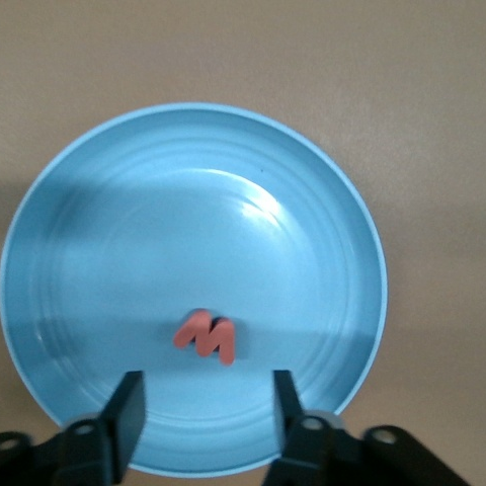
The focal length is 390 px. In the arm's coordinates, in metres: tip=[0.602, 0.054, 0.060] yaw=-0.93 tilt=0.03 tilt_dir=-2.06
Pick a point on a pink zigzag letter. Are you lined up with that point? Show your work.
Pink zigzag letter: at (196, 329)
Where the gripper would land: (212, 339)
Error right in the image ≈ -0.009 m
Error up in the image ≈ 0.005 m
Image right, in the arm's axes = (cos(yaw), sin(yaw)) = (cos(-0.93), sin(-0.93)) = (0.598, -0.802)
Image up, in the arm's axes = (-sin(yaw), cos(yaw)) = (0.802, 0.598)
Move = error right × image right + error up × image up = -0.009 × (0.598, -0.802) + 0.005 × (0.802, 0.598) = (-0.001, 0.010) m
New position = tip + move = (0.602, 0.054) + (-0.001, 0.010) = (0.601, 0.064) m
Length of the move = √((-0.001)² + 0.010²) = 0.010 m
Lined up (within 0.02 m)? 0.010 < 0.02, so yes
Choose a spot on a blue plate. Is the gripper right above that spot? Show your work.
Blue plate: at (181, 208)
Where the gripper would land: (212, 339)
Error right in the image ≈ -0.015 m
Error up in the image ≈ 0.072 m
Image right, in the arm's axes = (cos(yaw), sin(yaw)) = (cos(-0.93), sin(-0.93)) = (0.598, -0.802)
Image up, in the arm's axes = (-sin(yaw), cos(yaw)) = (0.802, 0.598)
Move = error right × image right + error up × image up = -0.015 × (0.598, -0.802) + 0.072 × (0.802, 0.598) = (0.049, 0.055) m
New position = tip + move = (0.602, 0.054) + (0.049, 0.055) = (0.651, 0.109) m
Length of the move = √(0.049² + 0.055²) = 0.074 m
Lined up (within 0.02 m)? 0.074 ≥ 0.02, so no
